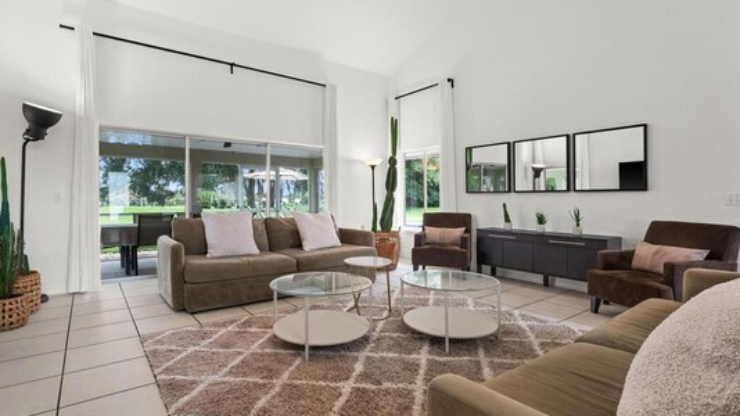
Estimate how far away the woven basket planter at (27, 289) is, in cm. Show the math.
Opposite edges: (30, 270), (33, 313)
Actual size ~ 38.6 cm
Apparent size = sqrt((33 - 30)**2 + (313 - 270)**2) = 43 px
Focal length ~ 370 px
Distance from the camera = focal length * actual size / apparent size = 370 * 38.6 / 43 = 332.1 cm
